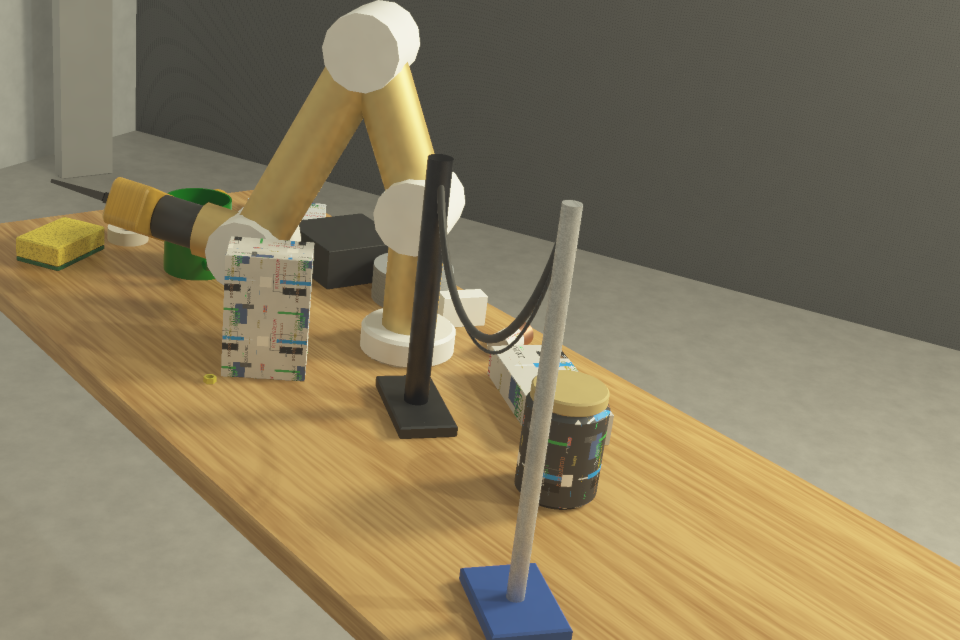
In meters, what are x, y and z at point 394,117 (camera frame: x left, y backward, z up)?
(0.098, -1.500, 0.232)

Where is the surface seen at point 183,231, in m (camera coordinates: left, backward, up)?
(0.364, -1.608, 0.109)

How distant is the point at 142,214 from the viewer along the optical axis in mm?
1585

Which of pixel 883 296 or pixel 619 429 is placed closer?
pixel 619 429

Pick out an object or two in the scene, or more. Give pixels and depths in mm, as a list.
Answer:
- sponge (60, 243): 1750 mm

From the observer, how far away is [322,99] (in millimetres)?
1508

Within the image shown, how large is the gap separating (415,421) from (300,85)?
3461 millimetres

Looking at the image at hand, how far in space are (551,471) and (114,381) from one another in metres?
0.520

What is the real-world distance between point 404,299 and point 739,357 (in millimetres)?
2312

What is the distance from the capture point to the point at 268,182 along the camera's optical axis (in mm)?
1562

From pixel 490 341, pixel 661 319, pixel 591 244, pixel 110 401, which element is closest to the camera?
pixel 490 341

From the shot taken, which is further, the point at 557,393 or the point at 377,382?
the point at 377,382

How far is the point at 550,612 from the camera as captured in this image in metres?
1.142

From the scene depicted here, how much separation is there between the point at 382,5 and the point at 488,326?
0.454 metres

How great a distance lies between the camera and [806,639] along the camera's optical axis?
1.173 m

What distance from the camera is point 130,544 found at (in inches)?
100.91

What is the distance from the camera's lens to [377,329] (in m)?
1.604

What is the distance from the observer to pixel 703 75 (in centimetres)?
404.8
